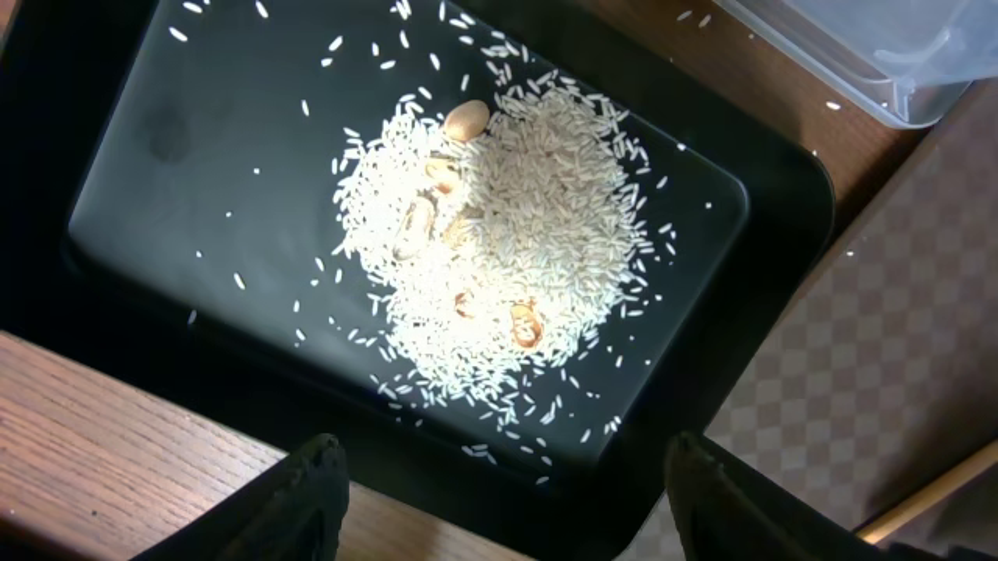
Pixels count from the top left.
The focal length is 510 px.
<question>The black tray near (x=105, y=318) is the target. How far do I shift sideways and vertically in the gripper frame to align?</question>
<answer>left 15.8 cm, then down 2.9 cm</answer>
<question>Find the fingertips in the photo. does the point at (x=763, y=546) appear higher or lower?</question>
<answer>lower</answer>
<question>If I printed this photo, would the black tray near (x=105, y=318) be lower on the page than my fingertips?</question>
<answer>no</answer>
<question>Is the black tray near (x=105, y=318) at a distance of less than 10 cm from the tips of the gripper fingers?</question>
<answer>no</answer>
